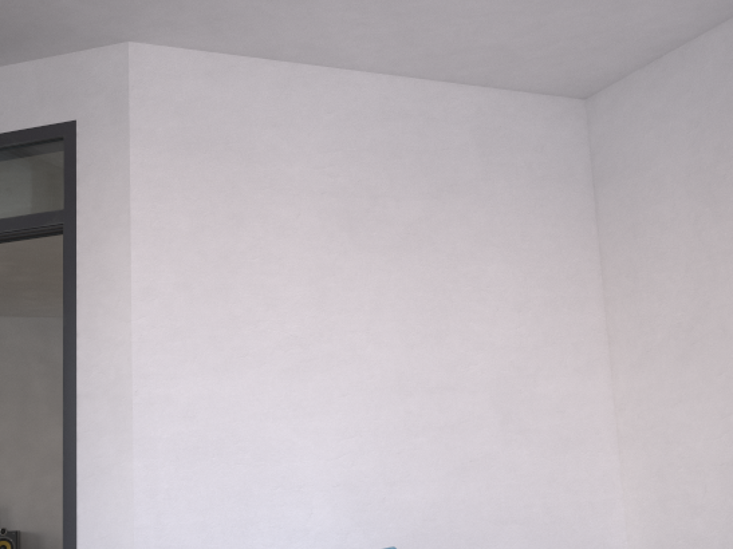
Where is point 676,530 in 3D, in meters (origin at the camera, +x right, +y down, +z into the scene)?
(1.35, 1.12, 5.16)

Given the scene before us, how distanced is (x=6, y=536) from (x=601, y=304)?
16.7 ft

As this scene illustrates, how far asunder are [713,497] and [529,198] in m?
1.60

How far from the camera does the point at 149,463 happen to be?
4.58m

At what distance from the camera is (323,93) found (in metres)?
5.24

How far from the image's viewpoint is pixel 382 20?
482cm

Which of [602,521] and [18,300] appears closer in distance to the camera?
[602,521]

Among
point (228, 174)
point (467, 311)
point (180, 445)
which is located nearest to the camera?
point (180, 445)

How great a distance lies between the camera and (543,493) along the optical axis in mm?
5314

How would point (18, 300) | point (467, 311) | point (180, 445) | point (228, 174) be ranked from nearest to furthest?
1. point (180, 445)
2. point (228, 174)
3. point (467, 311)
4. point (18, 300)

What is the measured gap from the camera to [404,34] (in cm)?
496

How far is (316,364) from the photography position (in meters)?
4.97

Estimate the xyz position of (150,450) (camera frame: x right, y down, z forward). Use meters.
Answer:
(-0.83, 0.68, 4.59)

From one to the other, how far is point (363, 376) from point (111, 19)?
1785 mm

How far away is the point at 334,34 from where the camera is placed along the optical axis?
16.2ft

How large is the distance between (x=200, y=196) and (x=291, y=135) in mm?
513

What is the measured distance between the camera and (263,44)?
5002 millimetres

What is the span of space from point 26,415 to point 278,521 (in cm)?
493

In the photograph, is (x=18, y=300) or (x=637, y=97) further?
(x=18, y=300)

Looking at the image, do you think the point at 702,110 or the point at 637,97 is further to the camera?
the point at 637,97

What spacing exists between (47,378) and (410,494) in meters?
5.00

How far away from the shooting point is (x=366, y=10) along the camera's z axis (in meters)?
4.71

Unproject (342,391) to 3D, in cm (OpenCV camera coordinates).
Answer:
(-10, 49, 499)
